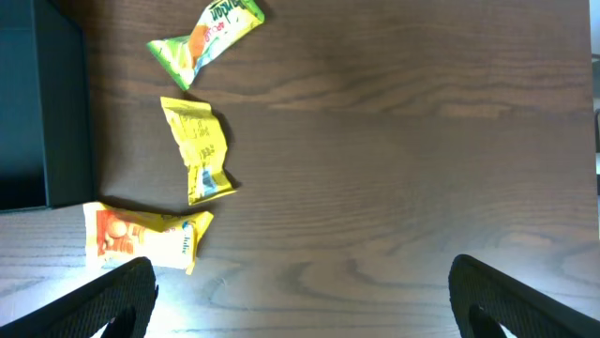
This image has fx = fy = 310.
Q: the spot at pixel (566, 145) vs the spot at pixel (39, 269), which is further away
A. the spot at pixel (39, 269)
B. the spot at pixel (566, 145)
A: B
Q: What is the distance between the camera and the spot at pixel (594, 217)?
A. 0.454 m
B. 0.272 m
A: A
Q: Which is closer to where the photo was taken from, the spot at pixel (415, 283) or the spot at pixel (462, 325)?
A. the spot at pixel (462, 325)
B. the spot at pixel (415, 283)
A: A
